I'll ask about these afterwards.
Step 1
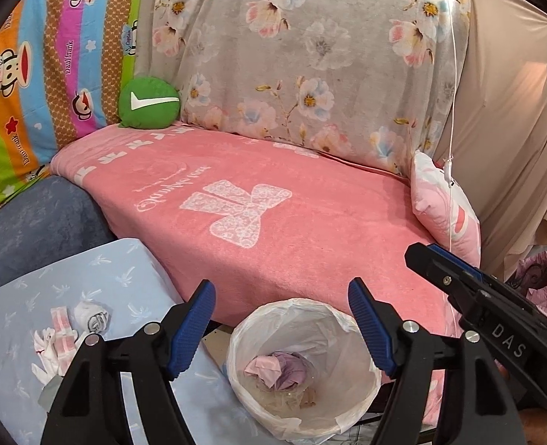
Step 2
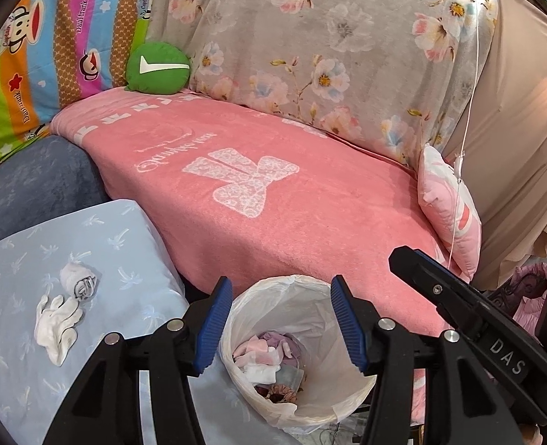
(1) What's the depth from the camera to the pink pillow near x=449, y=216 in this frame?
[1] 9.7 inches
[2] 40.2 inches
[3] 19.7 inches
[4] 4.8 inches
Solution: [3] 19.7 inches
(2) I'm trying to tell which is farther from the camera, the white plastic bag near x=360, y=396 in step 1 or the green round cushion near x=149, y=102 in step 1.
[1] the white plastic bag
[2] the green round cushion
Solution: [2] the green round cushion
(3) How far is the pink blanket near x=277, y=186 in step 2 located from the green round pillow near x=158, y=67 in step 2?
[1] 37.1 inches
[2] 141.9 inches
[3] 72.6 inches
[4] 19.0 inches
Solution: [1] 37.1 inches
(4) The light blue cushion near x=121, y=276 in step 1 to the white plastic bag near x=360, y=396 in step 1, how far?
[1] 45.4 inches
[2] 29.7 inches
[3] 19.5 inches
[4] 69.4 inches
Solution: [3] 19.5 inches
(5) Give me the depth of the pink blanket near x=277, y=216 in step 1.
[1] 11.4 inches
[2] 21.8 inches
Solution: [2] 21.8 inches
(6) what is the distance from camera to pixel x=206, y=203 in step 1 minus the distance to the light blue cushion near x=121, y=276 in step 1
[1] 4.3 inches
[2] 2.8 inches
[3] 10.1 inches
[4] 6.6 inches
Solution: [4] 6.6 inches
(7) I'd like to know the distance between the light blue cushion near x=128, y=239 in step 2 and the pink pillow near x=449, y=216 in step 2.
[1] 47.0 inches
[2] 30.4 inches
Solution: [2] 30.4 inches
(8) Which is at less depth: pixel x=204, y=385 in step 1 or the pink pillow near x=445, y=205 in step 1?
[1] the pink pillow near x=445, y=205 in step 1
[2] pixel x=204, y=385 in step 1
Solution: [2] pixel x=204, y=385 in step 1
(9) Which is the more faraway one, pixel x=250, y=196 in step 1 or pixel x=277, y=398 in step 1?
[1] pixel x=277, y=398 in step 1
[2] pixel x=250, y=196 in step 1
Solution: [2] pixel x=250, y=196 in step 1
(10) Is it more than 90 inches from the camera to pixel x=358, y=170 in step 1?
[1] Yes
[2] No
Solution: [2] No
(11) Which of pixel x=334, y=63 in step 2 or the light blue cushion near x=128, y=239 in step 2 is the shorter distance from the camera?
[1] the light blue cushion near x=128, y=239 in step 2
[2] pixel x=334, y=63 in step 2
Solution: [1] the light blue cushion near x=128, y=239 in step 2
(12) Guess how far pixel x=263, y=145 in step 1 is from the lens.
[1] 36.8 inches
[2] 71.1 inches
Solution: [1] 36.8 inches
